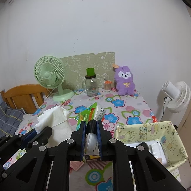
<question>Depth to the green desk fan at (50, 76), please. A rough figure will do.</question>
<answer>Approx. 47 centimetres.</answer>
<question>what depth is the green tissue pack at (90, 113) at
A rough figure will do.</question>
<answer>Approx. 12 centimetres.</answer>
<question>Can you tell me whether the purple plush rabbit at (125, 82) or the spot at (58, 112) is closer to the camera?</question>
<answer>The spot at (58, 112).</answer>
